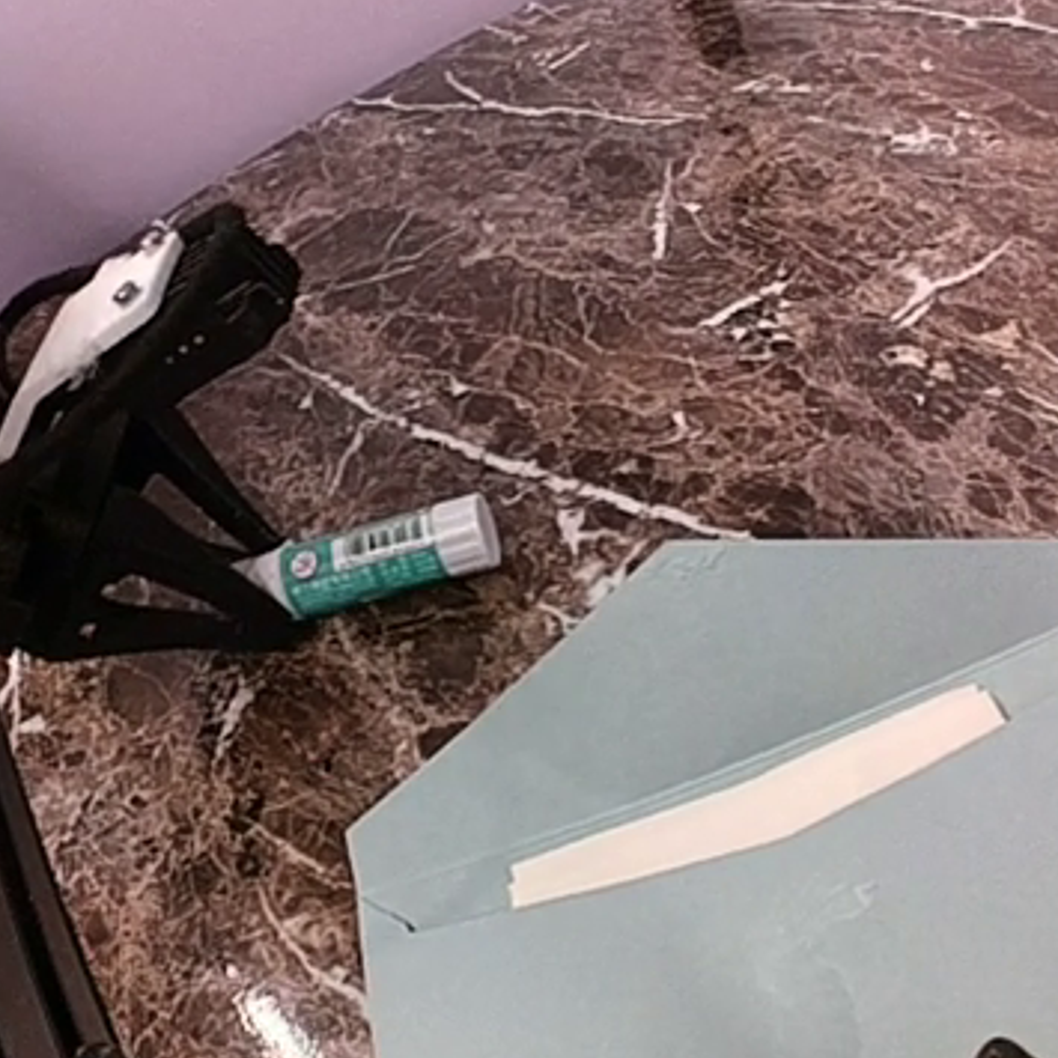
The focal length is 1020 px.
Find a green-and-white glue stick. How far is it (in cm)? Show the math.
Location: (442, 543)
Opposite edges: (267, 590), (494, 529)
Size in the image = √((494 - 267)² + (590 - 529)²) = 235 px
Physical size ≈ 7.5 cm
Distance from the camera = focal length · physical size / size in the image = 1020 · 7.5 / 235 = 32.6 cm
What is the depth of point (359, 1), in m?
0.660
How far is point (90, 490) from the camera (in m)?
0.259
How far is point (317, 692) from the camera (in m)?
0.313
